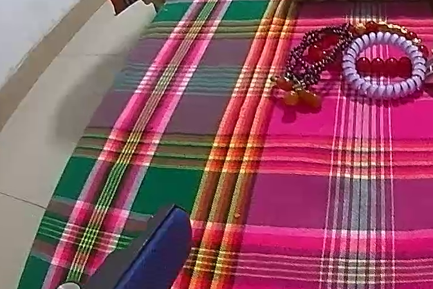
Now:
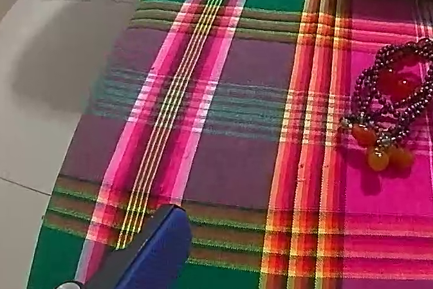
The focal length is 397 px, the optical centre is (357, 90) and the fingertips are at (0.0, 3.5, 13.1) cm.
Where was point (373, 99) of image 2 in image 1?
[298, 64]
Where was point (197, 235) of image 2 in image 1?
[166, 151]
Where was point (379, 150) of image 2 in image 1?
[292, 93]
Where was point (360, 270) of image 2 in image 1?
[270, 167]
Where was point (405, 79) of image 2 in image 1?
[325, 50]
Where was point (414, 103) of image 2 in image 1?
[321, 61]
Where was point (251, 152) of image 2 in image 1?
[211, 103]
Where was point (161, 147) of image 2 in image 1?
[154, 105]
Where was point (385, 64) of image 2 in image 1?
[311, 42]
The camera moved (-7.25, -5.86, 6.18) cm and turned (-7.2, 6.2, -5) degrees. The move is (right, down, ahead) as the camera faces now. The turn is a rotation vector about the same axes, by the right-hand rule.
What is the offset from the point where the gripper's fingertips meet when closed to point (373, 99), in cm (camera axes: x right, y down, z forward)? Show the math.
Match in image 1: (298, 64)
Lens distortion: small
Without the rotation = (298, 64) rotated by (7.2, -6.2, 5) degrees = (257, 5)
Disparity in x = 257 − 373 = -116 px
Pixels from centre = 257 − 357 = -100 px
Depth = (focal length × move right − pixels from centre × move ahead) / disparity = (397 × (-7.25) − (-100) × 6.18) / (-116) = (-2878.25 − (-618)) / (-116) = -2260.25 / (-116) = 19.5 cm
Right of the camera = (x − centre x) × depth / focal length = (373 − 357) × 19.5 / 397 = 0.8 cm
Down from the camera = (y − centre y) × depth / focal length = (99 − 90) × 19.5 / 397 = 0.4 cm
From the fingertips = (right, down, depth) − fingertips = (0.8, 0.4, 19.5) − (0.0, 3.5, 13.1) = (0.8, -3.1, 6.4) cm
Between the fingers? no
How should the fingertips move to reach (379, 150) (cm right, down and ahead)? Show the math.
Match in image 1: (292, 93)
Lens distortion: small
Without the rotation = (292, 93) rotated by (7.2, -6.2, 5) degrees = (248, 35)
Disparity in x = 248 − 379 = -131 px
Pixels from centre = 248 − 357 = -109 px
Depth = (focal length × move right − pixels from centre × move ahead) / disparity = (397 × (-7.25) − (-109) × 6.18) / (-131) = (-2878.25 − (-673.62)) / (-131) = -2204.63 / (-131) = 16.8 cm
Right of the camera = (x − centre x) × depth / focal length = (379 − 357) × 16.8 / 397 = 0.9 cm
Down from the camera = (y − centre y) × depth / focal length = (150 − 90) × 16.8 / 397 = 2.5 cm
From the fingertips = (right, down, depth) − fingertips = (0.9, 2.5, 16.8) − (0.0, 3.5, 13.1) = (0.9, -1.0, 3.7) cm
Between the fingers? no
